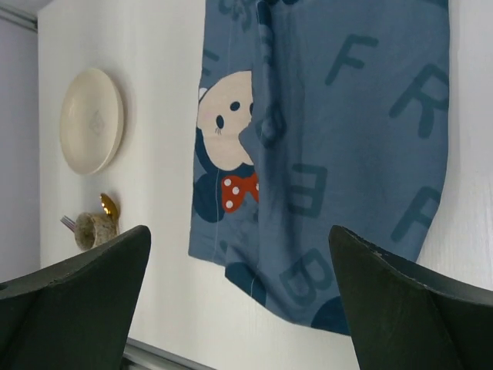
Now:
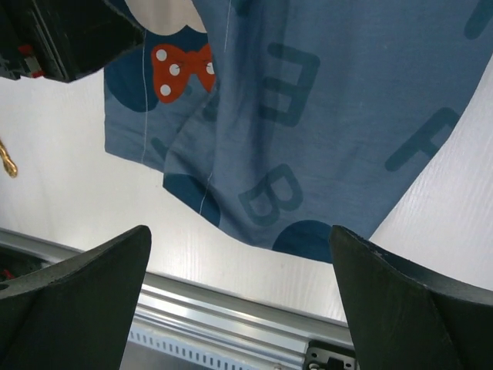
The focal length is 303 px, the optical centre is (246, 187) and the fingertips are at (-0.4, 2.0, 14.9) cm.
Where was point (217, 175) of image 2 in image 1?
[262, 259]
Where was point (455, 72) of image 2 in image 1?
[425, 161]
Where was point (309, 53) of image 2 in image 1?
[319, 166]
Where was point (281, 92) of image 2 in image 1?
[304, 194]
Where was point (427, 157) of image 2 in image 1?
[423, 226]
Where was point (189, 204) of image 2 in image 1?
[242, 288]
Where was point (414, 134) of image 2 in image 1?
[407, 209]
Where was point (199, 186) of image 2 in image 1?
[250, 272]
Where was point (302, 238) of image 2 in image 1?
[336, 314]
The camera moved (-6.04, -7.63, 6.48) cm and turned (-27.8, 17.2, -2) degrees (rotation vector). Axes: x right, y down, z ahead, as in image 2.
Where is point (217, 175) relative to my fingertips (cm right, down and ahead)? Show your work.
Match in image 1: (262, 259)
Lens distortion: small
Without the rotation = (262, 259) rotated by (27.8, -17.2, 2) degrees = (167, 107)
Disparity in y = 107 - 175 = -68 px
Pixels from centre = 107 - 187 = -80 px
Depth = (focal length * move down - pixels from centre * move ahead) / disparity = (303 * (-7.63) - (-80) * 6.48) / (-68) = (-2311.89 - (-518.4)) / (-68) = -1793.49 / (-68) = 26.4 cm
Right of the camera = (x - centre x) * depth / focal length = (217 - 246) * 26.4 / 303 = -2.5 cm
Down from the camera = (y - centre y) * depth / focal length = (175 - 187) * 26.4 / 303 = -1.0 cm
Offset = (right, down, depth) - fingertips = (-2.5, -1.0, 26.4) - (-0.4, 2.0, 14.9) = (-2.1, -3.0, 11.5) cm
Between the fingers? no
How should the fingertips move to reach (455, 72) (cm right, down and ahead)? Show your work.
Match in image 1: (425, 161)
Lens distortion: small
Without the rotation = (425, 161) rotated by (27.8, -17.2, 2) degrees = (338, 12)
Disparity in x = 338 - 455 = -117 px
Pixels from centre = 338 - 246 = 92 px
Depth = (focal length * move right - pixels from centre * move ahead) / disparity = (303 * (-6.04) - 92 * 6.48) / (-117) = (-1830.12 - 596.16) / (-117) = -2426.28 / (-117) = 20.7 cm
Right of the camera: about 14.5 cm
Down from the camera: about -8.1 cm
Offset = (right, down, depth) - fingertips = (14.5, -8.1, 20.7) - (-0.4, 2.0, 14.9) = (14.9, -10.1, 5.8) cm
Between the fingers? no
